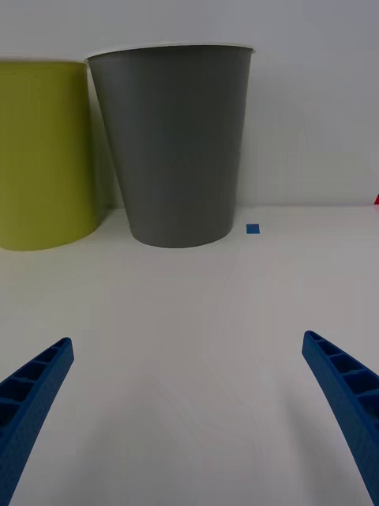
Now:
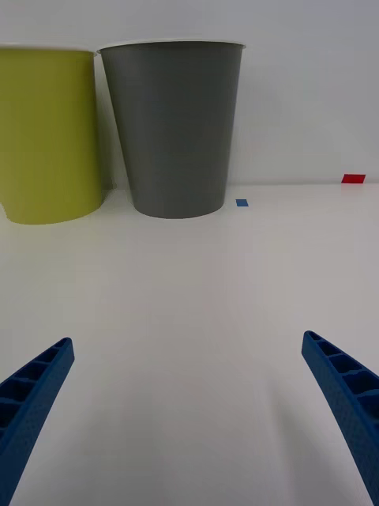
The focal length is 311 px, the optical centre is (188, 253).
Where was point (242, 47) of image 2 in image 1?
[251, 51]
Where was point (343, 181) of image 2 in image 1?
[375, 202]
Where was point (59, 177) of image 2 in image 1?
[46, 199]
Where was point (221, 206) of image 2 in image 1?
[229, 232]
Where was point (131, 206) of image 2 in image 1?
[129, 229]
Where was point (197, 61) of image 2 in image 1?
[195, 68]
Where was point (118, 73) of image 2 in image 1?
[107, 84]
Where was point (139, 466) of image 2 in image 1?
out of view
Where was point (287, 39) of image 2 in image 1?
[309, 42]
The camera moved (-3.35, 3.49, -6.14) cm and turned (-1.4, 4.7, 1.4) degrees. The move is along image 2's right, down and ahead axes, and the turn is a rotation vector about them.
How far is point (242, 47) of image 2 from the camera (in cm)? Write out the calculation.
Same point in image 1: (251, 51)
Lens distortion: small
With the camera's turn undone = (251, 51) rotated by (1.4, -4.7, -1.4) degrees = (221, 41)
Disparity in x = 221 − 242 = -21 px
Pixels from centre = 221 − 188 = 33 px
Depth = (focal length × move right − pixels from centre × move ahead) ÷ disparity = (311 × (-3.35) − 33 × (-6.14)) ÷ (-21) = (-1041.85 − (-202.62)) ÷ (-21) = -839.23 ÷ (-21) = 40.0 cm
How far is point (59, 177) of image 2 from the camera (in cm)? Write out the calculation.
Same point in image 1: (46, 199)
Lens distortion: small
With the camera's turn undone = (46, 199) rotated by (1.4, -4.7, -1.4) degrees = (12, 193)
Disparity in x = 12 − 59 = -47 px
Pixels from centre = 12 − 188 = -176 px
Depth = (focal length × move right − pixels from centre × move ahead) ÷ disparity = (311 × (-3.35) − (-176) × (-6.14)) ÷ (-47) = (-1041.85 − 1080.64) ÷ (-47) = -2122.49 ÷ (-47) = 45.2 cm
